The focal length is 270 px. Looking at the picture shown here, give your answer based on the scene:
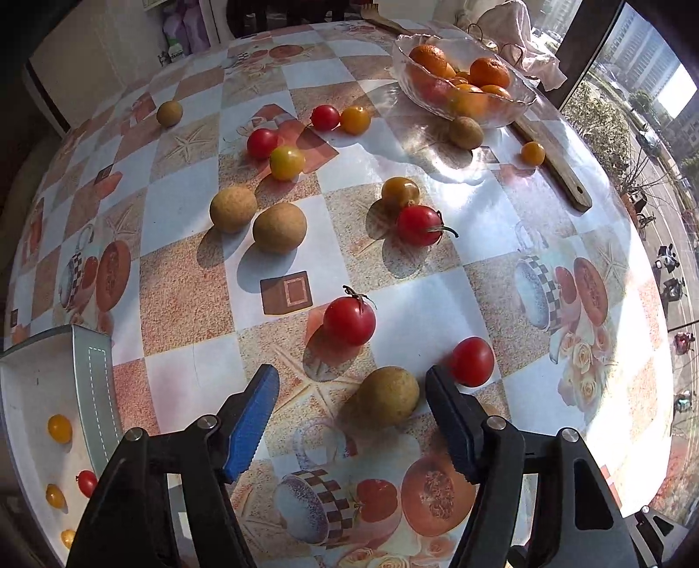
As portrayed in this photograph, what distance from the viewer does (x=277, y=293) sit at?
0.133 m

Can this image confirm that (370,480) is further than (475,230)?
No

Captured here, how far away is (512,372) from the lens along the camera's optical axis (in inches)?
4.94

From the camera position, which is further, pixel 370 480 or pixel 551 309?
pixel 551 309

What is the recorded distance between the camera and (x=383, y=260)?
140 millimetres

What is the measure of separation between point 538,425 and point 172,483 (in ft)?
0.702

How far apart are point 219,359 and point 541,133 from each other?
0.319 m

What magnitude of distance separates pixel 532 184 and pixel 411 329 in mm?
159

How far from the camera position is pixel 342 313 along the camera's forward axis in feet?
0.370

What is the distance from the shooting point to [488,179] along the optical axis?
16.1 centimetres

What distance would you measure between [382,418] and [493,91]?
250 millimetres

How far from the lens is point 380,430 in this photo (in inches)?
4.60

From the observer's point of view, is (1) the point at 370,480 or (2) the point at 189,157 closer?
(1) the point at 370,480

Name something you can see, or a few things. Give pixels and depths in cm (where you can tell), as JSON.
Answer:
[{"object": "wooden utensil", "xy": [557, 171], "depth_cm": 16.2}, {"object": "brown longan-like fruit", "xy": [387, 400], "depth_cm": 10.1}, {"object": "stemless red cherry tomato", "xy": [473, 361], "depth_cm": 11.0}, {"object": "worktop", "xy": [192, 227], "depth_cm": 14.2}, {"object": "stemmed red tomato", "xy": [350, 320], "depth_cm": 11.2}, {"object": "white tray", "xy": [94, 385]}]

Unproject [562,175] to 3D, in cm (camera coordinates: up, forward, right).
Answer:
(10.6, 16.1, 18.1)

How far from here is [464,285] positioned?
5.43 inches

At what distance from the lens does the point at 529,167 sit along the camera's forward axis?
0.559ft

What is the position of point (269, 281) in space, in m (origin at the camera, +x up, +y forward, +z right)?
(0.009, 0.135, -0.042)
